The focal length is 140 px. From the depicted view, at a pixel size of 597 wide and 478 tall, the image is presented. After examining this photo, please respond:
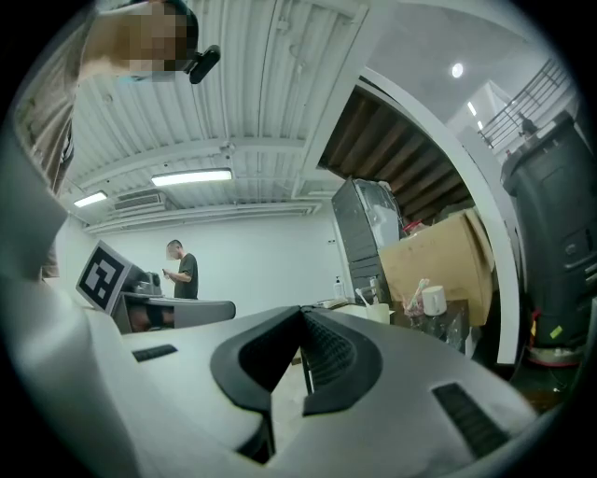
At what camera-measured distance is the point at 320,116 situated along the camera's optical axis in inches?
49.22

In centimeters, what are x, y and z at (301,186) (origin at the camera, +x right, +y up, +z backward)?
(4.3, 90.9, -244.0)

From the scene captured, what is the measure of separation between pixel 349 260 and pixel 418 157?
5.490ft

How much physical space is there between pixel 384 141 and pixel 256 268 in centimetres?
291.8

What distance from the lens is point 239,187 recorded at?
2.495 meters

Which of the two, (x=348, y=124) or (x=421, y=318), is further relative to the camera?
(x=348, y=124)

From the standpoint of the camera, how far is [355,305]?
86.5 centimetres

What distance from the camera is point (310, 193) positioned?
8.506ft

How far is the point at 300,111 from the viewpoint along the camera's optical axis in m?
1.371

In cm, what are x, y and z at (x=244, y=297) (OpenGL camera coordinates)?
(-101.7, -112.9, -241.8)

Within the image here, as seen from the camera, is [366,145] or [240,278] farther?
[240,278]

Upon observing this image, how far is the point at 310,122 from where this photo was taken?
1.539 m

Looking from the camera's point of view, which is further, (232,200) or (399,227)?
(232,200)

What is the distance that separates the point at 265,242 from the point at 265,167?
1.446 m

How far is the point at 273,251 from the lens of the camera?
2842mm

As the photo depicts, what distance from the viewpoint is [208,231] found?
8.614ft

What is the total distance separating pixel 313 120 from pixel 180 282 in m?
2.454

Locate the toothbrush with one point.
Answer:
[361,296]
